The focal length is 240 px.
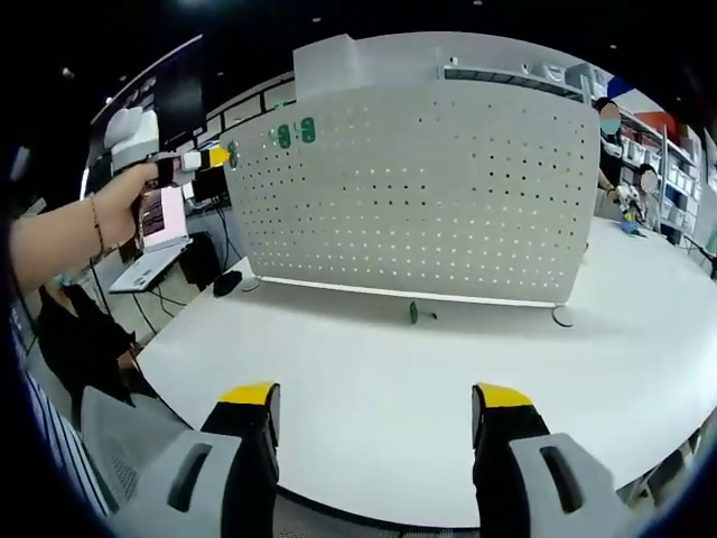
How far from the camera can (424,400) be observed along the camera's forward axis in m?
0.26

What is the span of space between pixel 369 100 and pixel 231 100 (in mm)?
4728

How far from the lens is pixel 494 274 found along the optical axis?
1.213 feet

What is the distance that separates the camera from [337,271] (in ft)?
1.54

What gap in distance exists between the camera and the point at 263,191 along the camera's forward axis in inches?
16.44

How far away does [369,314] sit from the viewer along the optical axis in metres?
0.41

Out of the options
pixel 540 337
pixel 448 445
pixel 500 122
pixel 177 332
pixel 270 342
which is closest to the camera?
pixel 448 445

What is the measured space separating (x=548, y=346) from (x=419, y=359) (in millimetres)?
214

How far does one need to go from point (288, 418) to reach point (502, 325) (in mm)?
352

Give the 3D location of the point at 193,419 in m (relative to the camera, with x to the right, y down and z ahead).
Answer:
(-0.265, 0.213, 0.224)

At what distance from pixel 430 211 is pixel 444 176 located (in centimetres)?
5.9

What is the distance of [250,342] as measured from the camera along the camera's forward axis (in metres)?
0.37

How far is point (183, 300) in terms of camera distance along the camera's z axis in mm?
2045

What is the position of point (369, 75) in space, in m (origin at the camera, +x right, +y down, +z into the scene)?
(-0.044, -2.326, 2.024)

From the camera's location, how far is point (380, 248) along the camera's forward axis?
0.41m

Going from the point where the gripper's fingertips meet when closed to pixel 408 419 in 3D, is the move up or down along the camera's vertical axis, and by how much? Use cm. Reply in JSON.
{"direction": "down", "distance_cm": 11.4}

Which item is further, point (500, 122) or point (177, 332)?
point (177, 332)

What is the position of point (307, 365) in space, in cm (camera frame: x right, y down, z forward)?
(-9.7, 13.4, 32.4)

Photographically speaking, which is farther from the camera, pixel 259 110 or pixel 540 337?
pixel 259 110

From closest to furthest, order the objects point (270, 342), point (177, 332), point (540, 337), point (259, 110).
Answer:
1. point (540, 337)
2. point (270, 342)
3. point (177, 332)
4. point (259, 110)

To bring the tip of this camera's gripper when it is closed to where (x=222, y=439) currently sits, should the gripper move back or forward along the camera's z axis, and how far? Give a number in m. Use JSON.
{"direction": "back", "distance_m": 0.077}

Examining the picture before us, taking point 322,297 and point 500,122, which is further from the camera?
point 322,297

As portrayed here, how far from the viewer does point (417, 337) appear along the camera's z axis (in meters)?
0.35

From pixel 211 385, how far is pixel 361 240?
0.36 m

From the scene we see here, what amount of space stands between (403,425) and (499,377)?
0.472 feet

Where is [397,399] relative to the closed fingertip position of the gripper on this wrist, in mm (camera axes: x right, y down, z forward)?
(19, 99, 138)

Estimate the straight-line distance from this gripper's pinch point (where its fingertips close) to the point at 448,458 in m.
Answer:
0.17
